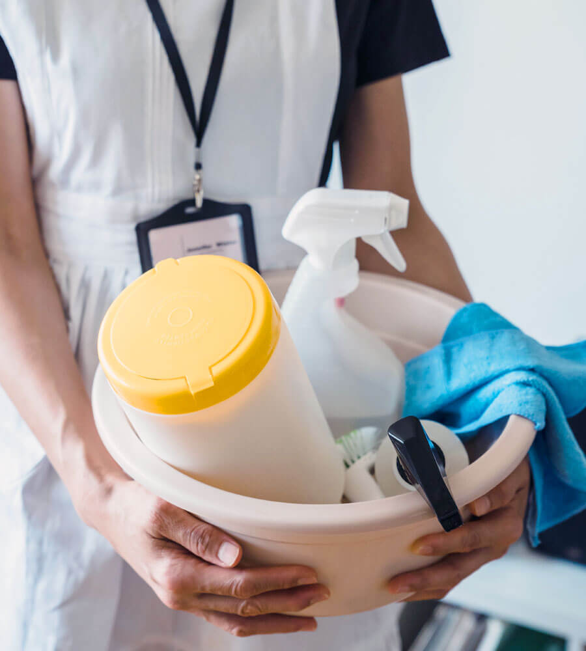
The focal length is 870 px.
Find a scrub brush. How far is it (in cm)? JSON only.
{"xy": [361, 463], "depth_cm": 66.0}
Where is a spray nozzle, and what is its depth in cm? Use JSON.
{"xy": [345, 225], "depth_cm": 64.0}
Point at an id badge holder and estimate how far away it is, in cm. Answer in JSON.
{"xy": [198, 234], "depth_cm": 77.1}
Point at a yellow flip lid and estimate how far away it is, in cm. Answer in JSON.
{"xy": [189, 334], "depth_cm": 56.6}
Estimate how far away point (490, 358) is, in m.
0.658
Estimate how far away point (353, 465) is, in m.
0.661
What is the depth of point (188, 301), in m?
0.583
